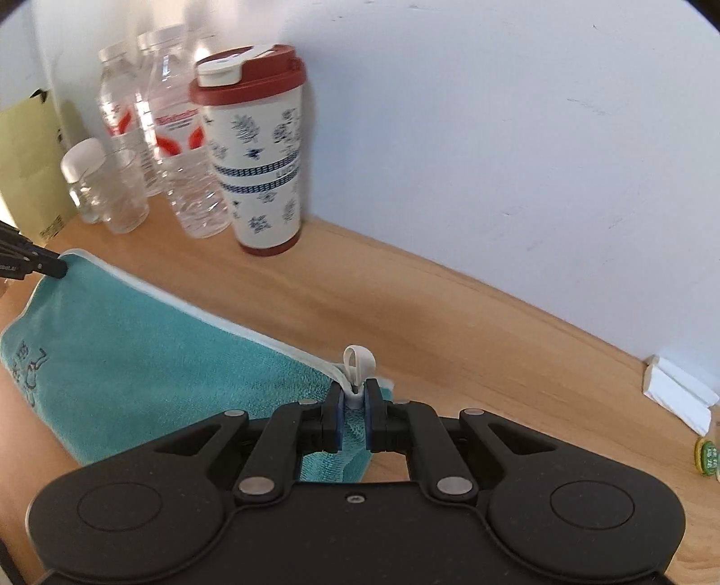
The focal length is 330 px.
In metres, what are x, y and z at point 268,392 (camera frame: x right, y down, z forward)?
(-0.068, 0.056, 0.224)

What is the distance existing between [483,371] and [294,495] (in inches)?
8.84

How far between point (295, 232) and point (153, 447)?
0.272m

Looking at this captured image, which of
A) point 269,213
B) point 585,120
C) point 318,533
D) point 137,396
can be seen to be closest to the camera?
point 318,533

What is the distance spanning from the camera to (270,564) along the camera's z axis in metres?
0.037

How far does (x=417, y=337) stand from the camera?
0.267 metres

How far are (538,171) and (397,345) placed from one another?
0.171 m

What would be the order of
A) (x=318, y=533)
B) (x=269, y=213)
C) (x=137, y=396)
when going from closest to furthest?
(x=318, y=533) < (x=137, y=396) < (x=269, y=213)

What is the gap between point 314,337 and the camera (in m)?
0.260

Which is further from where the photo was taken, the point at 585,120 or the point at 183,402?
the point at 183,402

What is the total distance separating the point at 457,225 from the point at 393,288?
0.079 m

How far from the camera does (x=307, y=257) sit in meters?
0.314

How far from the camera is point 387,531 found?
0.151 feet

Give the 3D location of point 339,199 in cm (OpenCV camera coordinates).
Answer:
(-2.5, -10.7, 30.5)

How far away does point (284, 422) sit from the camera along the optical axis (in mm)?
85

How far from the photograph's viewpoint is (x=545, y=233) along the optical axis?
22.9 cm

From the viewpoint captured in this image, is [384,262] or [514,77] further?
[384,262]

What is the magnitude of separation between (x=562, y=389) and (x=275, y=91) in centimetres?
32.1

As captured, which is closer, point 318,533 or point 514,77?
point 318,533

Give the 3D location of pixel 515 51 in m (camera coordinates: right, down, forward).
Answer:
(0.095, -0.164, 0.147)

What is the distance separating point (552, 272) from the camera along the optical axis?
248mm

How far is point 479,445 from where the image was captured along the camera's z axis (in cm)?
7.6

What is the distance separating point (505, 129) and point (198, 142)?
0.825ft
